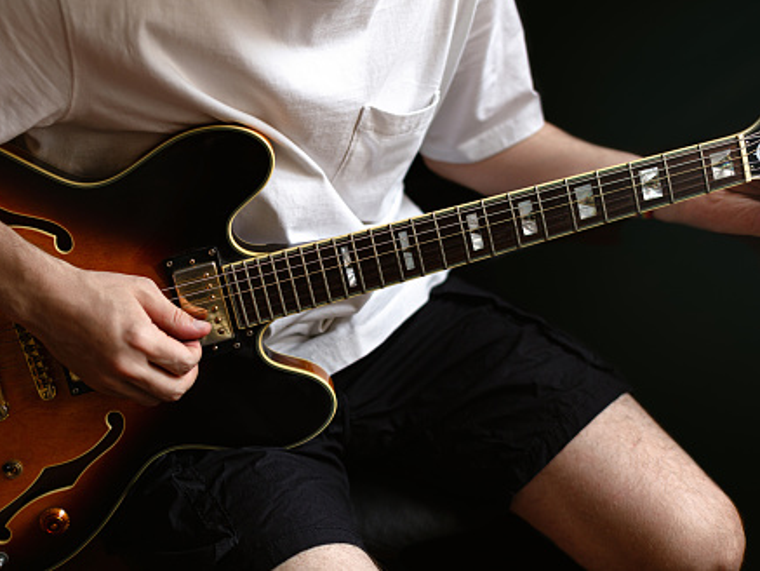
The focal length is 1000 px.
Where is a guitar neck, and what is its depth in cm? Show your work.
Position in the image: (480, 232)
Edges: (230, 300), (757, 154)
Size in the image = √((757 − 230)² + (300 − 154)²) = 547 px
Actual size ≈ 47.0 cm
Distance from the camera = focal length × actual size ÷ size in the image = 1000 × 47.0 ÷ 547 = 85.9 cm
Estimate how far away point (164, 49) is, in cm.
81.9
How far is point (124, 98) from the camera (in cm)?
82.6
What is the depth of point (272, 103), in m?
0.86
